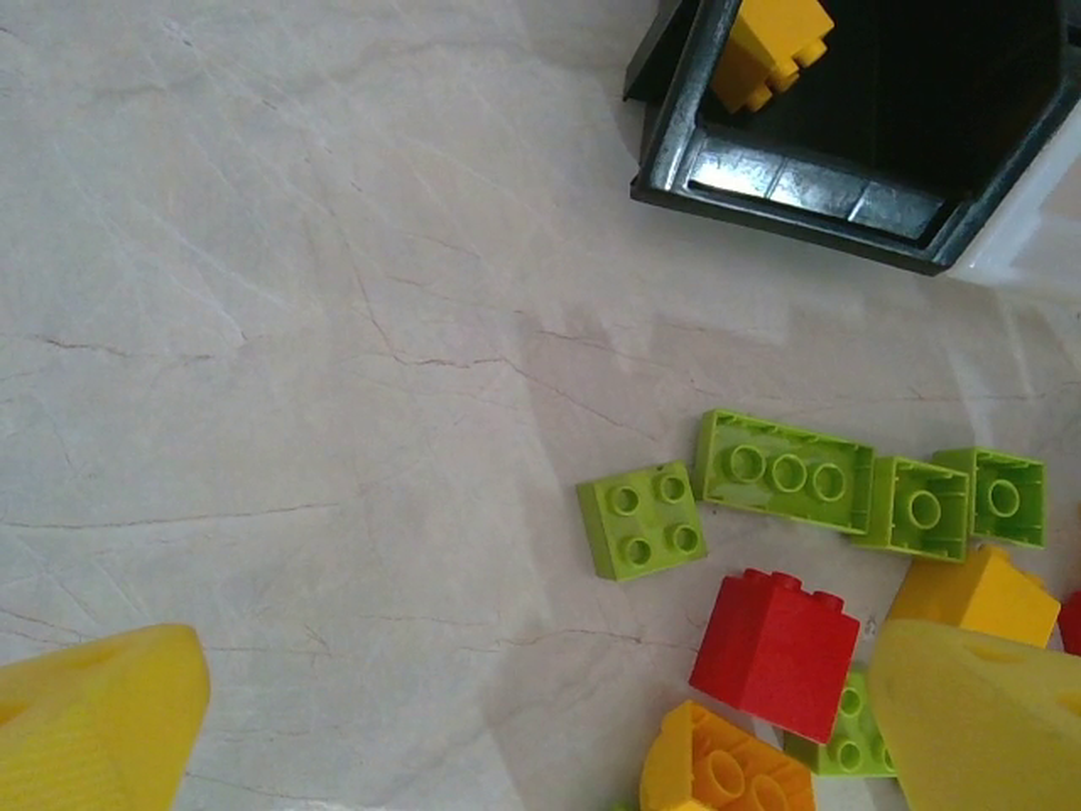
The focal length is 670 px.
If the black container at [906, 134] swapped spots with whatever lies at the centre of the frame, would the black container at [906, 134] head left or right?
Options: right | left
left

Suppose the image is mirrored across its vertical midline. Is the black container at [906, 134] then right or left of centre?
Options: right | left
left

